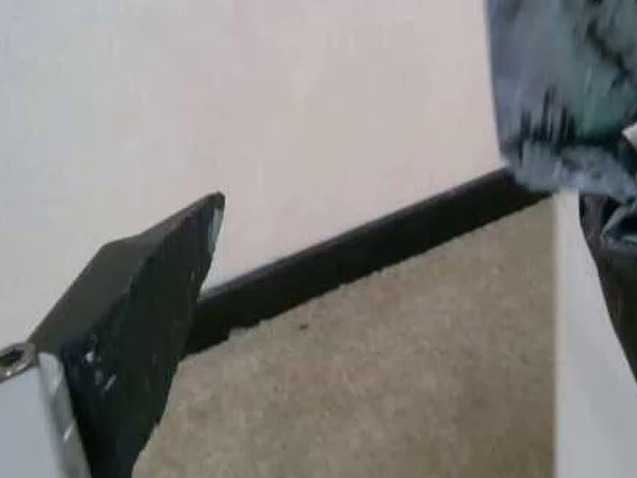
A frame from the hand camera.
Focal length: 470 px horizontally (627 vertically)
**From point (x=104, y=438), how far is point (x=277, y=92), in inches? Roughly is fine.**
16 in

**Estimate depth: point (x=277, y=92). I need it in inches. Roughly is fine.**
18 in

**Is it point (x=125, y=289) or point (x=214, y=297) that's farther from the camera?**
point (x=214, y=297)

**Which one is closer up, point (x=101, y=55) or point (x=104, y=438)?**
point (x=104, y=438)

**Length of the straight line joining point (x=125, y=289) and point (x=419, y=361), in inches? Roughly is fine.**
16 in

